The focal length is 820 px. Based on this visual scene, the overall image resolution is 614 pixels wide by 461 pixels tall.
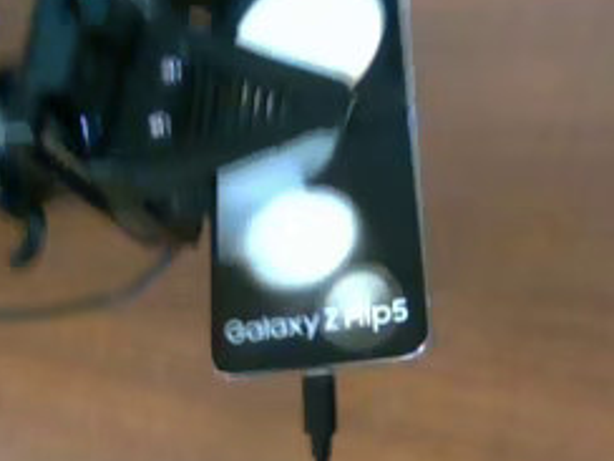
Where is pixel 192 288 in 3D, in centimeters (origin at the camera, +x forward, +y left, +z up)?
(55.2, 7.9, -4.0)

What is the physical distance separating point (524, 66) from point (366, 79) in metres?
0.297

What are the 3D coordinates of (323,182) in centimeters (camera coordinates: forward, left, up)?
(27.8, -0.5, 1.5)

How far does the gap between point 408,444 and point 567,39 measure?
0.288m

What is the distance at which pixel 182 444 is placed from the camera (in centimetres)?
48.2

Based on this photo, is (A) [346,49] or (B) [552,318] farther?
(B) [552,318]

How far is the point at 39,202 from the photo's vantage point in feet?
1.049

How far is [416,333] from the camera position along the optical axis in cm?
24.8

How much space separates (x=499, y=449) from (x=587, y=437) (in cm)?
4.1

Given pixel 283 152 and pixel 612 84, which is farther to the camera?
pixel 612 84

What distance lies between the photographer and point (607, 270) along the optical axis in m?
0.453

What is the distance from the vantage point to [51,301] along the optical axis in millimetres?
596

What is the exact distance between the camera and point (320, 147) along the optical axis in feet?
0.931

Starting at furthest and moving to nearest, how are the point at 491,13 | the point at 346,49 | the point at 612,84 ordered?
the point at 491,13
the point at 612,84
the point at 346,49

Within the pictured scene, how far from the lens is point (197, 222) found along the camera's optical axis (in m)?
0.313

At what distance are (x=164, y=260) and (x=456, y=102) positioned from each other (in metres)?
0.218

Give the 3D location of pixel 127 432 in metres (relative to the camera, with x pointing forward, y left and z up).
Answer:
(0.501, 0.114, -0.128)

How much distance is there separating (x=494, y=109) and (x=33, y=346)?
355 mm

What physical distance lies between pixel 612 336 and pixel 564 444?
0.205ft

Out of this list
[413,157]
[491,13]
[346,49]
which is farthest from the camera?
[491,13]

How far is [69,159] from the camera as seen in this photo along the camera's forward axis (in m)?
0.281

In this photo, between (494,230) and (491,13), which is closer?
(494,230)

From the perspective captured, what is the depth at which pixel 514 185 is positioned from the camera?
507 millimetres
